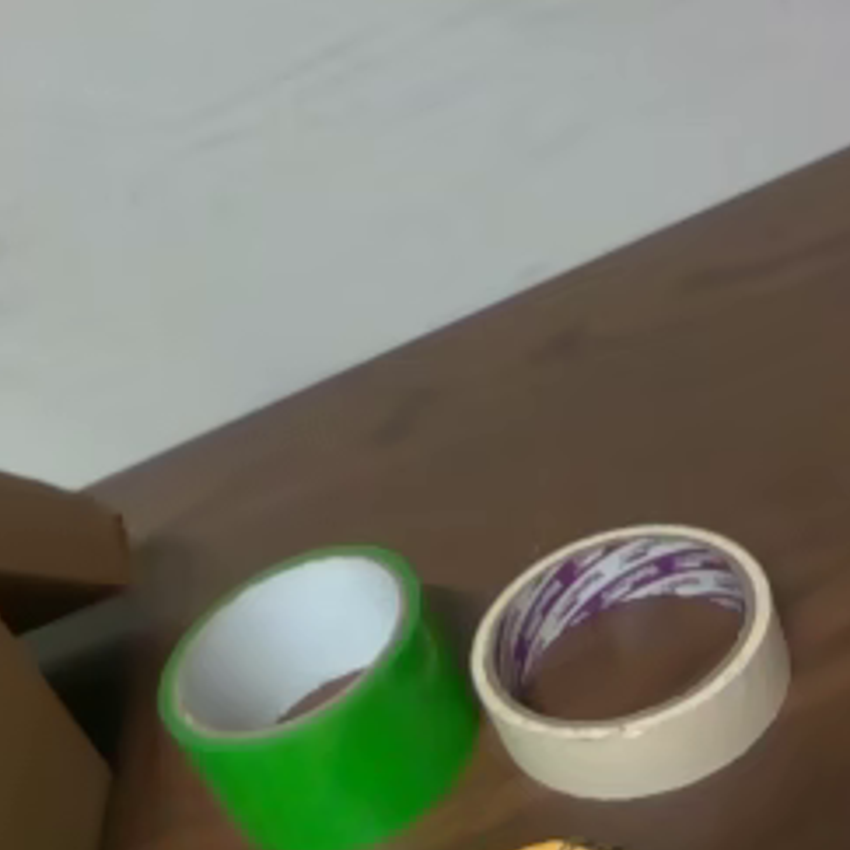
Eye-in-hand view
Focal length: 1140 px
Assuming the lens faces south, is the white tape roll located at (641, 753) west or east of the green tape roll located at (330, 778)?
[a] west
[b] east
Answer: a
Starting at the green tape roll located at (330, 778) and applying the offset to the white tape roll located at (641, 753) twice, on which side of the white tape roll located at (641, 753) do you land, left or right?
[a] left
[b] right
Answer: b
